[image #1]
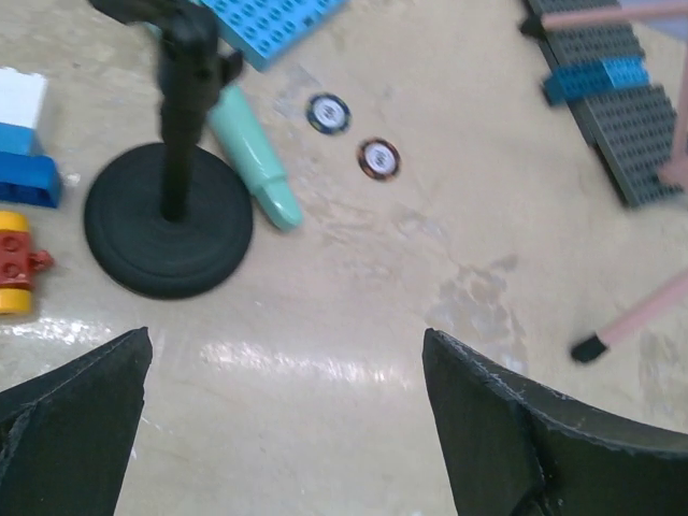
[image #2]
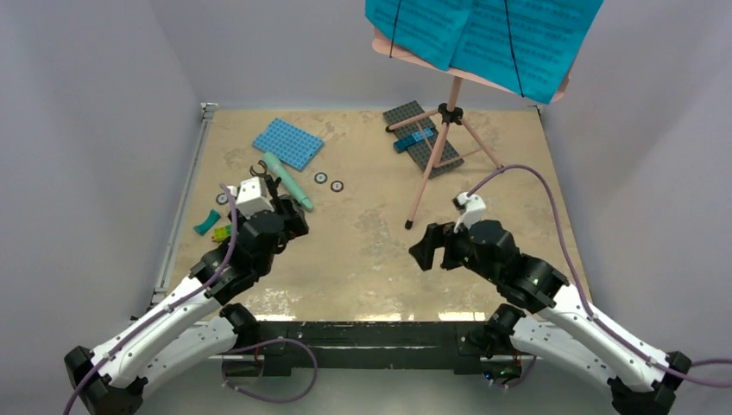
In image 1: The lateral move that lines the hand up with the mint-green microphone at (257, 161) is 3.0 cm to the left.
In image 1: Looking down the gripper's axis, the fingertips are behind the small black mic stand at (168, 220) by 14.8 cm.
